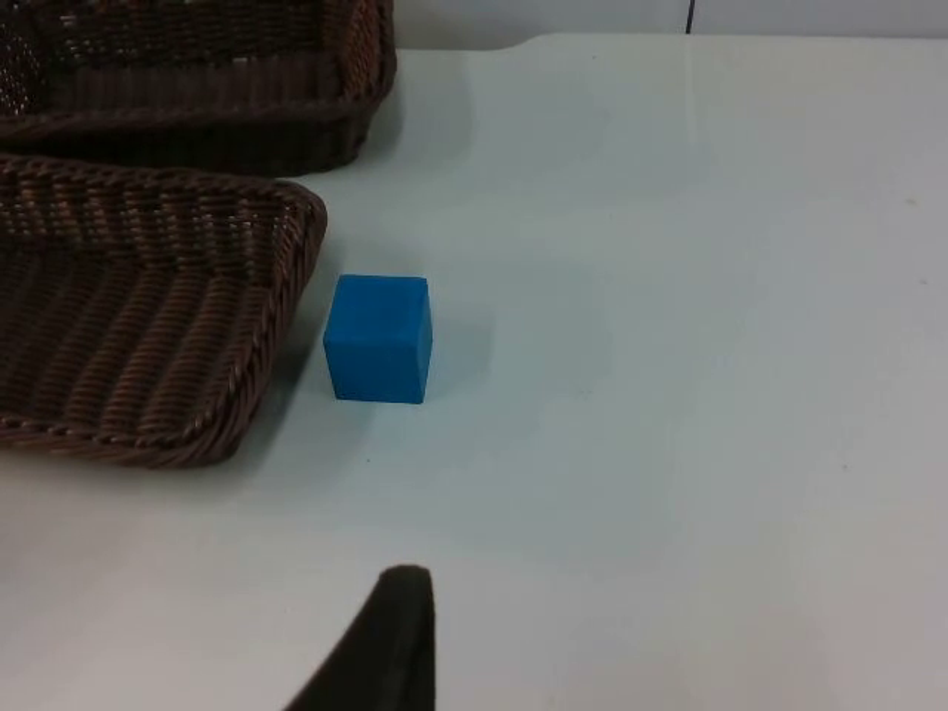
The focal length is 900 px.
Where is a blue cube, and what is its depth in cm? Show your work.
Position in the image: (381, 338)
Edges: (375, 401), (379, 276)
Apparent span = √((379 - 375)² + (401 - 276)²) = 125 px
True span ≈ 6.8 cm
Depth = focal length × true span / apparent span = 900 × 6.8 / 125 = 49.0 cm
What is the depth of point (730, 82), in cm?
67.4
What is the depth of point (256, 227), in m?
0.525
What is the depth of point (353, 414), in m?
0.493
